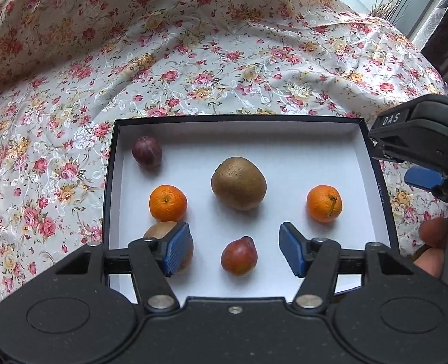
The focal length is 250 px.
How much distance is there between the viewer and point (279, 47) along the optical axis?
15.64 inches

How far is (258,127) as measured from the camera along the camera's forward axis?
304 mm

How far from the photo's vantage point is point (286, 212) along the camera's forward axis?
0.925 feet

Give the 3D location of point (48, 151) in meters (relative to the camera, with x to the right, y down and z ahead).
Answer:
(-0.248, -0.040, 0.290)

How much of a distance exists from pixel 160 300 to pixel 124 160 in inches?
10.20

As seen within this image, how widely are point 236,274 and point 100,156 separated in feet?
0.713

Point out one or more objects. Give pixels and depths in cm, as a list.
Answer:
- smooth reddish pear (239, 256): 23.7 cm
- shallow white-lined black box (362, 151): 30.3 cm

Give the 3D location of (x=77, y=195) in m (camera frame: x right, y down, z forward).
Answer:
(-0.180, 0.019, 0.272)

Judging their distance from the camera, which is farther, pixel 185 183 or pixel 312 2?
pixel 312 2

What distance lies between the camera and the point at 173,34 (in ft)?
1.188

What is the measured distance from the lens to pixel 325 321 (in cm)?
5.3

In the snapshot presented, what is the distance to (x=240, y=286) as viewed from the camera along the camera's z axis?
0.251m

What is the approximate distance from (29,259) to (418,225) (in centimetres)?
53.8

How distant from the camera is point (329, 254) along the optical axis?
8.6 cm

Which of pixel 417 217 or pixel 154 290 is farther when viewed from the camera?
pixel 417 217

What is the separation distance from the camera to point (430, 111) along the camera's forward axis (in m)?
0.086

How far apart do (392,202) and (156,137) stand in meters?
0.332

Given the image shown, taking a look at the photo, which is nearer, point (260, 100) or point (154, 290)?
point (154, 290)
